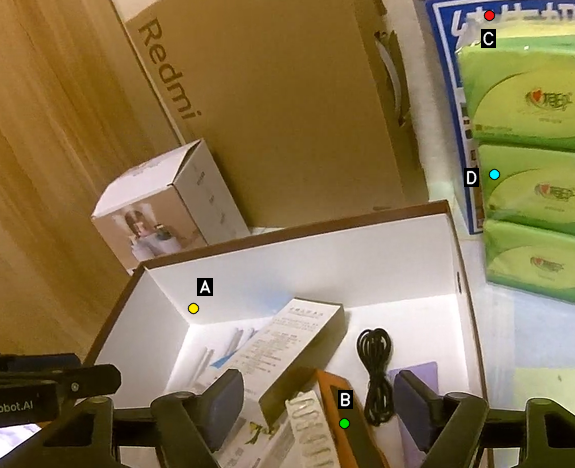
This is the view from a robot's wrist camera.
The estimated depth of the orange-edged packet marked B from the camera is 27cm.
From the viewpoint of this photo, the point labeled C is 28cm away.
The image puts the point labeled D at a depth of 28cm.
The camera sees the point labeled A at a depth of 46cm.
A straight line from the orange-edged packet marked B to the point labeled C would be 38cm long.
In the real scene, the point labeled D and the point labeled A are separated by 36cm, point to point.
